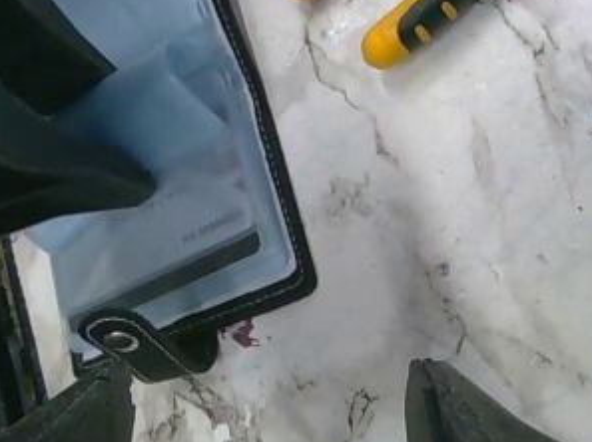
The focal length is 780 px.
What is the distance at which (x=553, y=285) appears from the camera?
0.196 m

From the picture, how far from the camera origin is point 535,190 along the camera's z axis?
0.661ft

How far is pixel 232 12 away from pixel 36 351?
14.6cm

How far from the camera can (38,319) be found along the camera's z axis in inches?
11.66

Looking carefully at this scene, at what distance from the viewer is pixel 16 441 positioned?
0.102m

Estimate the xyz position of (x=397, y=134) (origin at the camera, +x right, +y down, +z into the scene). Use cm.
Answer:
(2.9, -2.4, 22.4)

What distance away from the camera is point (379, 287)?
8.73 inches

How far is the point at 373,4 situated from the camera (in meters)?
0.232

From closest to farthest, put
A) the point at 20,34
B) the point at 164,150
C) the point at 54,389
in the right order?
the point at 20,34
the point at 164,150
the point at 54,389

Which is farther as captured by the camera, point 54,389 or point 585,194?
point 54,389

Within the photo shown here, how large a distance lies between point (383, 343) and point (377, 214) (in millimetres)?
37

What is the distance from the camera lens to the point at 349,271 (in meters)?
0.227

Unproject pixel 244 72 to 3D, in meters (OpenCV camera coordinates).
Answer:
(-0.016, -0.046, 0.248)

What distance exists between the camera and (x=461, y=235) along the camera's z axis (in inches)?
8.30

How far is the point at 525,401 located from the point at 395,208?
6.4 centimetres

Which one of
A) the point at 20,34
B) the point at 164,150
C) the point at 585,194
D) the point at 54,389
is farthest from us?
the point at 54,389

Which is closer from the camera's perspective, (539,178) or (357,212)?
(539,178)

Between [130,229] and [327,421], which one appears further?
[130,229]

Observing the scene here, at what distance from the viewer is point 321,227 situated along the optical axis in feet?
0.768

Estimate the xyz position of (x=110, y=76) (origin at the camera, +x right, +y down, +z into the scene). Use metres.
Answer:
(-0.058, -0.045, 0.249)

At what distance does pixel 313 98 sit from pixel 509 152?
0.064 m

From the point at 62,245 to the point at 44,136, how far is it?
3.50 inches

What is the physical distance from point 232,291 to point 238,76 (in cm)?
6.7
